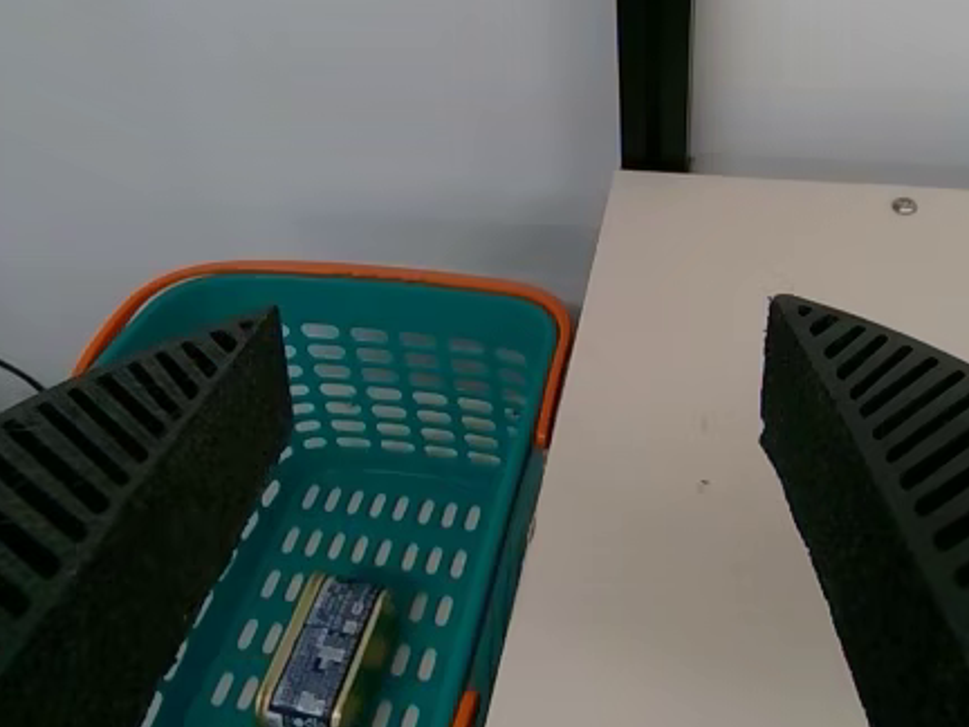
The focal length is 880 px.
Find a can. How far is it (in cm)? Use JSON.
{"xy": [328, 656], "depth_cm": 52.3}
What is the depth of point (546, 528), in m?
0.381
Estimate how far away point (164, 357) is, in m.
0.114
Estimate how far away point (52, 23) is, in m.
0.610
